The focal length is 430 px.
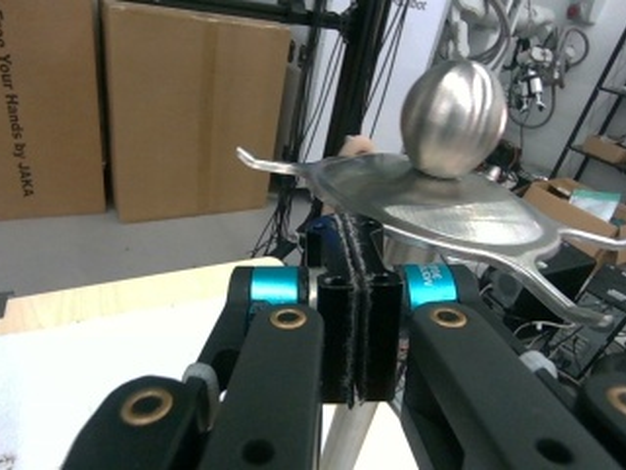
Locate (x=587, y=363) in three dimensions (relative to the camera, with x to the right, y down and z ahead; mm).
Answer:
(965, 451, 1521)

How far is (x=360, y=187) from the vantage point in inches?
4.97

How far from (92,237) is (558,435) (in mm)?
1959

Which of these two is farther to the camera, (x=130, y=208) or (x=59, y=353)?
(x=130, y=208)

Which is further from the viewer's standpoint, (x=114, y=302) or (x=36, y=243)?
(x=36, y=243)

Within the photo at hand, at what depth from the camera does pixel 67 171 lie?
1.74 metres

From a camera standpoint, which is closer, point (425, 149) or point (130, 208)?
point (425, 149)

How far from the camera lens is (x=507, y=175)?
2.99 metres

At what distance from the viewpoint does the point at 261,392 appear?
54 millimetres

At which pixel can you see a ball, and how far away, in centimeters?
[452,108], 12.7 centimeters

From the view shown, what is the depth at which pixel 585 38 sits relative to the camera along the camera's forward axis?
276.1cm

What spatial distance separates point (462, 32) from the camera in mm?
2378

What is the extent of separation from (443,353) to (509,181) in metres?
3.18

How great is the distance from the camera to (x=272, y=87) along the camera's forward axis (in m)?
1.90

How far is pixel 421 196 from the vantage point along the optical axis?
0.440ft

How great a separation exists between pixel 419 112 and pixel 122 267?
1704 mm

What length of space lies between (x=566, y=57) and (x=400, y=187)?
10.791 feet

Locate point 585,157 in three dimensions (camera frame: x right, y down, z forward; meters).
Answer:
(1.775, -0.504, 2.817)
